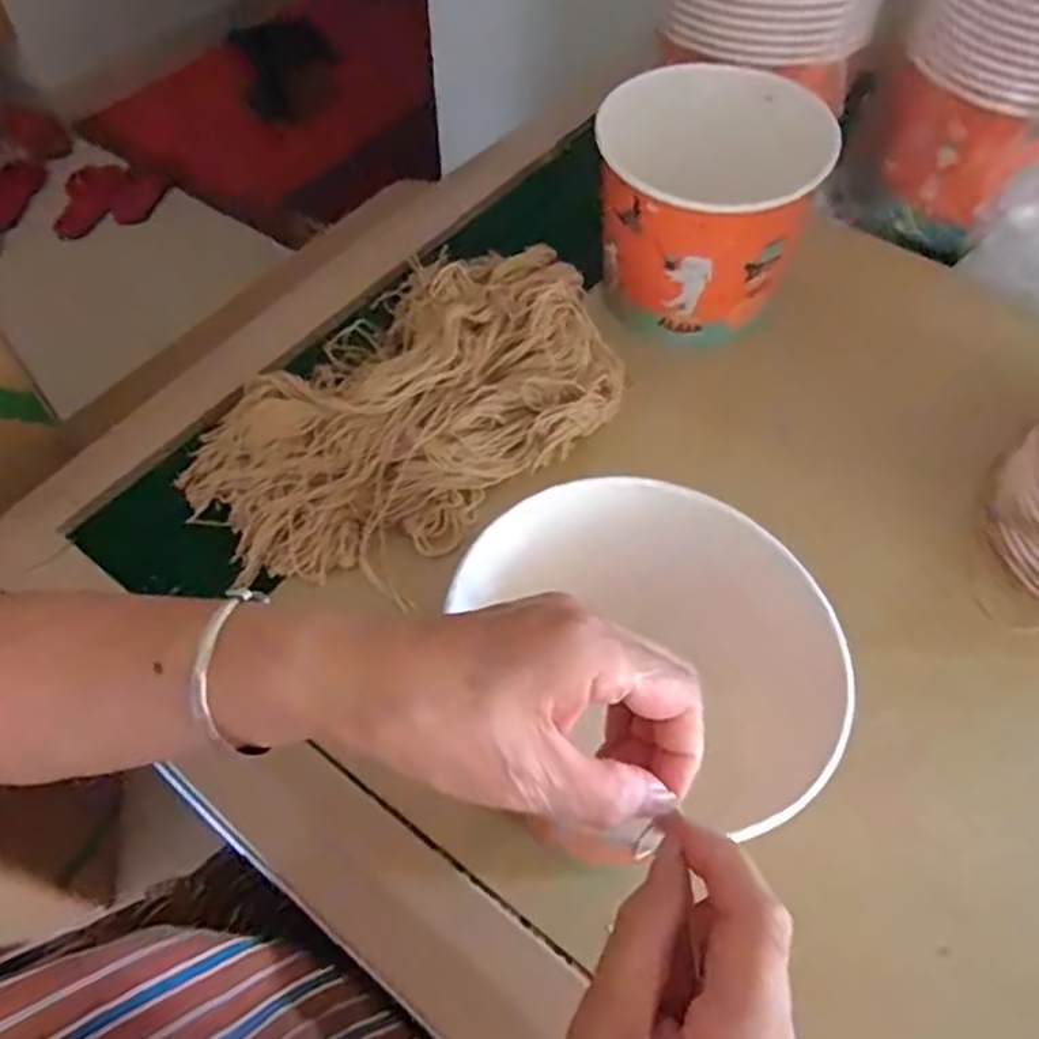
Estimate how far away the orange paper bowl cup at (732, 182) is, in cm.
59.9
